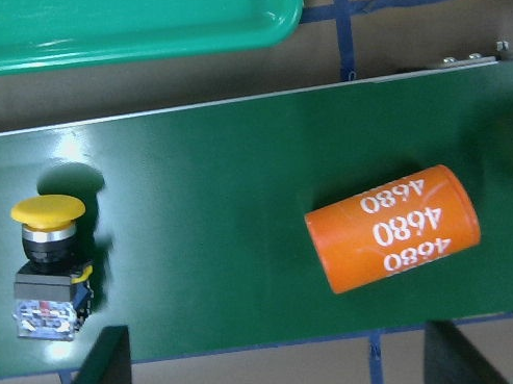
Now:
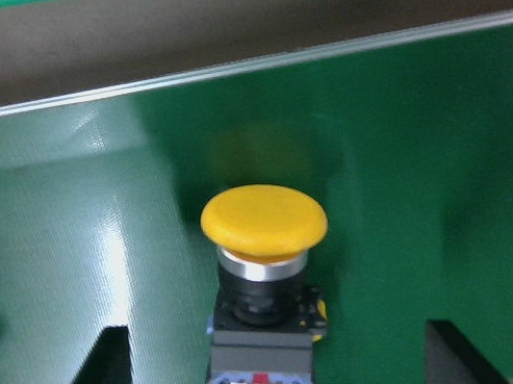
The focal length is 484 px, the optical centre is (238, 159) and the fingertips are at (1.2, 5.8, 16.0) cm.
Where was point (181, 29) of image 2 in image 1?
[123, 92]
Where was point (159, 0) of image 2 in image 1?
[109, 74]
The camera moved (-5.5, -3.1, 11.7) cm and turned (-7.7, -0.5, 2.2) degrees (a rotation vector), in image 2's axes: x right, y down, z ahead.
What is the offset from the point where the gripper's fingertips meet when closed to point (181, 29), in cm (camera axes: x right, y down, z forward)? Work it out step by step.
In image 1: (123, 92)
Lens distortion: small
Corrected for the turn = (123, 92) rotated by (7.7, 0.5, -2.2) degrees = (121, 29)
Disparity in x = 121 - 181 = -60 px
Pixels from centre = 121 - 238 = -117 px
Depth = (focal length * move right - pixels from centre * move ahead) / disparity = (484 * (-5.5) - (-117) * 11.7) / (-60) = (-2662 - (-1368.9)) / (-60) = -1293.1 / (-60) = 21.6 cm
Right of the camera = (x - centre x) * depth / focal length = (181 - 238) * 21.6 / 484 = -2.5 cm
Down from the camera = (y - centre y) * depth / focal length = (29 - 159) * 21.6 / 484 = -5.8 cm
From the fingertips = (right, down, depth) - fingertips = (-2.5, -5.8, 21.6) - (1.2, 5.8, 16.0) = (-3.7, -11.6, 5.6) cm
Between the fingers? no
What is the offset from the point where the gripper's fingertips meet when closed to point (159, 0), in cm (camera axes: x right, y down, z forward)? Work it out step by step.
In image 1: (109, 74)
Lens distortion: small
Corrected for the turn = (109, 74) rotated by (7.7, 0.5, -2.2) degrees = (105, 10)
Disparity in x = 105 - 159 = -54 px
Pixels from centre = 105 - 238 = -133 px
Depth = (focal length * move right - pixels from centre * move ahead) / disparity = (484 * (-5.5) - (-133) * 11.7) / (-54) = (-2662 - (-1556.1)) / (-54) = -1105.9 / (-54) = 20.5 cm
Right of the camera = (x - centre x) * depth / focal length = (159 - 238) * 20.5 / 484 = -3.3 cm
Down from the camera = (y - centre y) * depth / focal length = (0 - 159) * 20.5 / 484 = -6.7 cm
From the fingertips = (right, down, depth) - fingertips = (-3.3, -6.7, 20.5) - (1.2, 5.8, 16.0) = (-4.5, -12.5, 4.5) cm
Between the fingers? no
